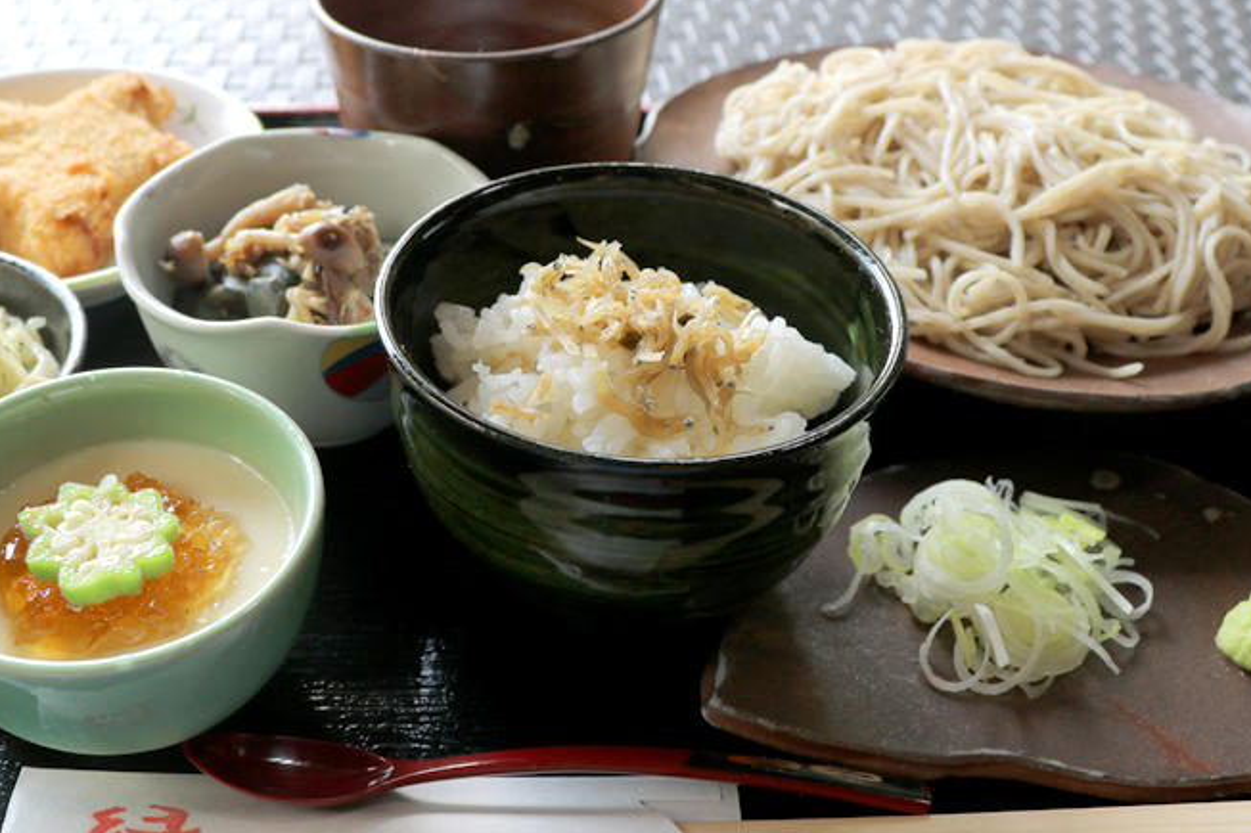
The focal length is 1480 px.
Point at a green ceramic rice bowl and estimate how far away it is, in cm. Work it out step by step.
Location: (636, 498)
Edges: (395, 372), (874, 406)
Size in the image = √((874 − 395)² + (406 − 372)²) = 480 px
Physical size ≈ 11.3 cm
Depth = focal length × physical size / size in the image = 1480 × 11.3 / 480 = 34.8 cm
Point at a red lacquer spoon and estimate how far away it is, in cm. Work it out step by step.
Location: (380, 772)
Edges: (184, 749), (926, 789)
Size in the image = √((926 − 184)² + (789 − 749)²) = 743 px
Physical size ≈ 17.1 cm
Depth = focal length × physical size / size in the image = 1480 × 17.1 / 743 = 34.1 cm
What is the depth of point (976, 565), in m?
0.38
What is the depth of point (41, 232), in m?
0.46
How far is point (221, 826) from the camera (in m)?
0.33
